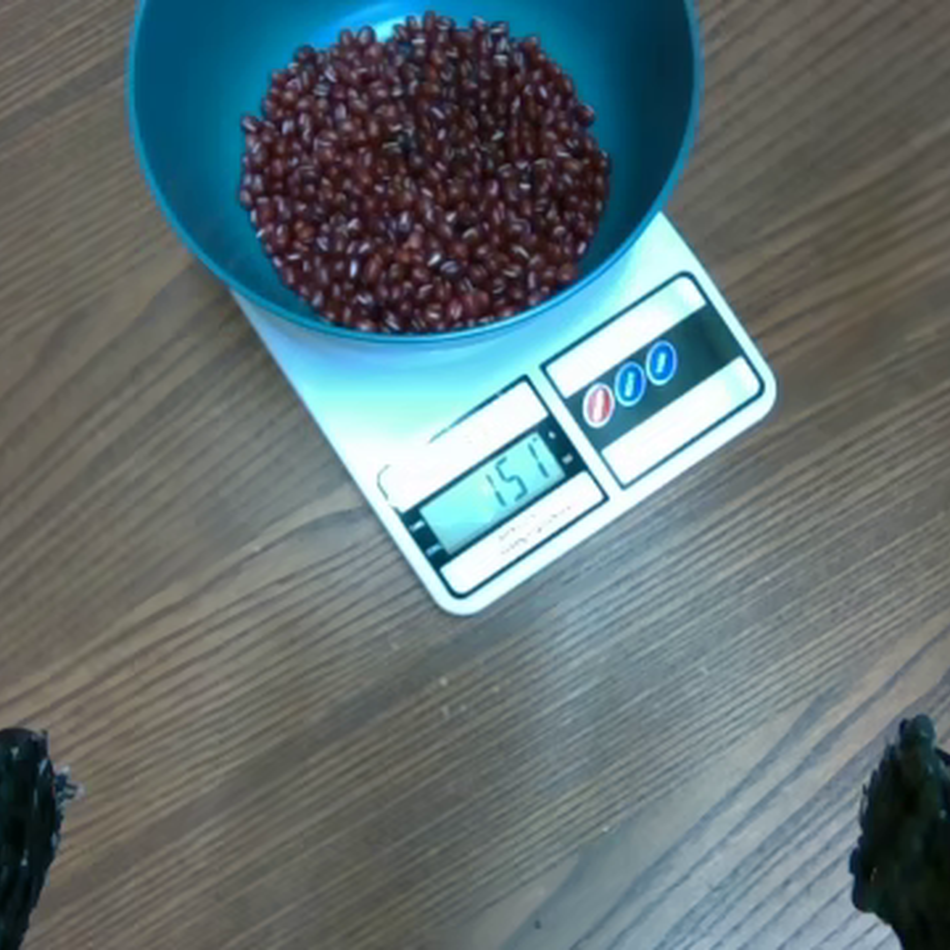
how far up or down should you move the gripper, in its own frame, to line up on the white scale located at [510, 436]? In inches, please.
Move 2.1 inches down.
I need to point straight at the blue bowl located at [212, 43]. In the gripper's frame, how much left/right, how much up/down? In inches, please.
The gripper should go 3.4 inches to the left and 3.0 inches up.
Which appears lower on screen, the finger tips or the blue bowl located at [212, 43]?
In the 2D image, the finger tips appear lower than the blue bowl located at [212, 43].
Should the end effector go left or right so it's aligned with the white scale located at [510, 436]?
For the white scale located at [510, 436], it's right.
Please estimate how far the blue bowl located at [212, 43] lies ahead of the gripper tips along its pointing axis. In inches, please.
That'd be 9.5 inches.
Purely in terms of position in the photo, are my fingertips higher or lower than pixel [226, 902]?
The fingertips are higher in the photo.
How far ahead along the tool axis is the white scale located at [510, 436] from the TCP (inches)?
Around 8.6 inches forward.
